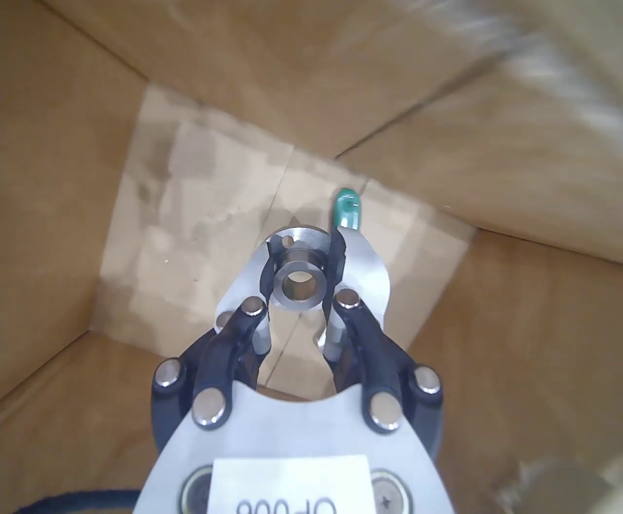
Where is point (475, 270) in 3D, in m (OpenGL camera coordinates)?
(0.144, -0.019, -0.190)

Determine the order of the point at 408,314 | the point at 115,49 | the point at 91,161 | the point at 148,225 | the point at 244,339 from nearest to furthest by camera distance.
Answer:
1. the point at 244,339
2. the point at 115,49
3. the point at 91,161
4. the point at 148,225
5. the point at 408,314

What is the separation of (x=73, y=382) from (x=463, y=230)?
1.106 feet

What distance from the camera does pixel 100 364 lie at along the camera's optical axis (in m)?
0.185

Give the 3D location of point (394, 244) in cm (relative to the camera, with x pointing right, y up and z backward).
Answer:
(7.8, 0.3, -20.1)

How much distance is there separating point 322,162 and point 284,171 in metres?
0.031

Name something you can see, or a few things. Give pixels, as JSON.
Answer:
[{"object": "metal flanged bushing", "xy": [299, 289]}]

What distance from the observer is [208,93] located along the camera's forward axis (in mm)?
147

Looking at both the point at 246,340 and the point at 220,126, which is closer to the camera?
the point at 246,340

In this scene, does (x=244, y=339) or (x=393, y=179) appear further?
(x=393, y=179)

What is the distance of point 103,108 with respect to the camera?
14.2 centimetres

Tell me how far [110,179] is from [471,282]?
0.296 m

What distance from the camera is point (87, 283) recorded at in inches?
7.30

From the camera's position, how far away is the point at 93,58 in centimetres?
12.0

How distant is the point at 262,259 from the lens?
114 millimetres

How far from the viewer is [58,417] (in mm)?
138

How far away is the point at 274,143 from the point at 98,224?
15.0cm

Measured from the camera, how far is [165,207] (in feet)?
0.612
